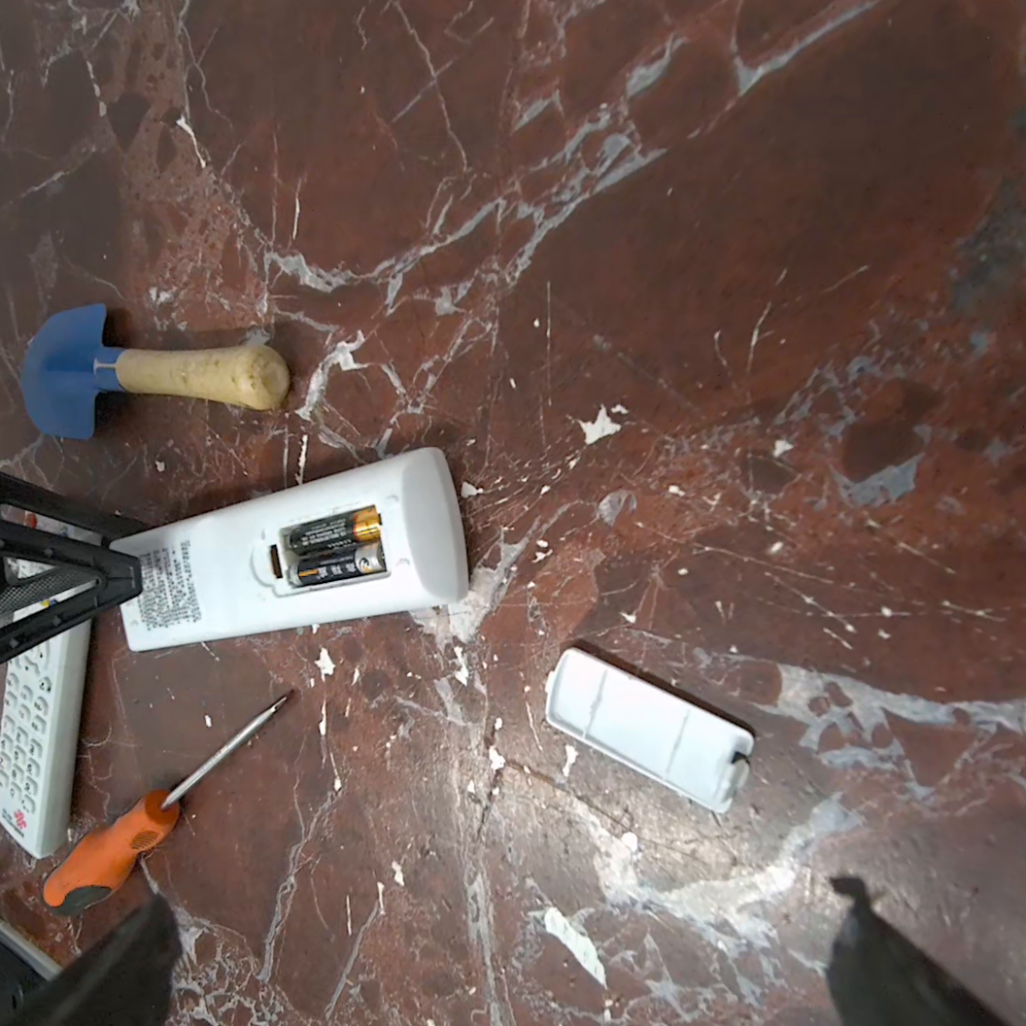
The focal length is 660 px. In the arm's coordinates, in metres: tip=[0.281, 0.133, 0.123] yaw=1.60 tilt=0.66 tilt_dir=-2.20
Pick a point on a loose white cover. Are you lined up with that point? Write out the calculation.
Loose white cover: at (651, 727)
Where the gripper would land if lowered vertically: (690, 718)
Offset right in the image: about -0.011 m
Offset up in the image: about -0.005 m
Image right, in the arm's axes = (cos(yaw), sin(yaw)) = (cos(1.60), sin(1.60)) = (-0.029, 1.000)
Image up, in the arm's axes = (-sin(yaw), cos(yaw)) = (-1.000, -0.029)
Move = offset right * image right + offset up * image up = -0.011 * (-0.029, 1.000) + (-0.005) * (-1.000, -0.029) = (0.005, -0.011) m
Goal = tip + move = (0.281, 0.133) + (0.005, -0.011) = (0.286, 0.122) m
Distance to move = sqrt(0.005^2 + (-0.011)^2) = 0.012 m
Lined up (within 0.02 m)? 0.012 < 0.02, so yes
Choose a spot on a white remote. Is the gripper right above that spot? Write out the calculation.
White remote: at (232, 581)
Where the gripper would land if lowered vertically: (690, 718)
Offset right in the image: about -0.172 m
Offset up in the image: about 0.030 m
Image right, in the arm's axes = (cos(yaw), sin(yaw)) = (cos(1.60), sin(1.60)) = (-0.029, 1.000)
Image up, in the arm's axes = (-sin(yaw), cos(yaw)) = (-1.000, -0.029)
Move = offset right * image right + offset up * image up = -0.172 * (-0.029, 1.000) + 0.030 * (-1.000, -0.029) = (-0.025, -0.173) m
Goal = tip + move = (0.281, 0.133) + (-0.025, -0.173) = (0.256, -0.040) m
Distance to move = sqrt((-0.025)^2 + (-0.173)^2) = 0.175 m
Lined up (within 0.02 m)? 0.175 >= 0.02, so no
